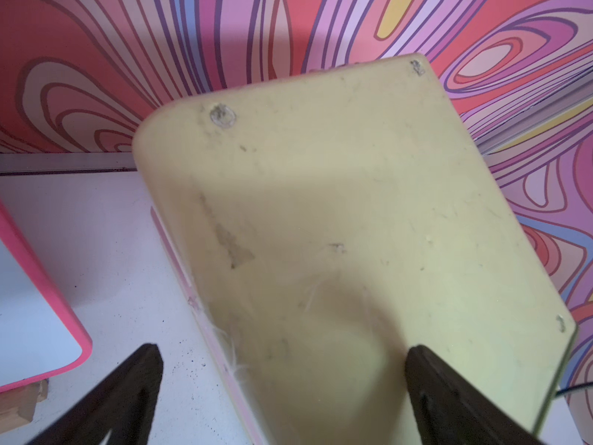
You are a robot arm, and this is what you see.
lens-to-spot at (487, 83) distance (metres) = 0.40
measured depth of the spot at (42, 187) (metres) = 0.25
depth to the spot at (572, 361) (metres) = 0.52
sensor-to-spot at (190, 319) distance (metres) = 0.27
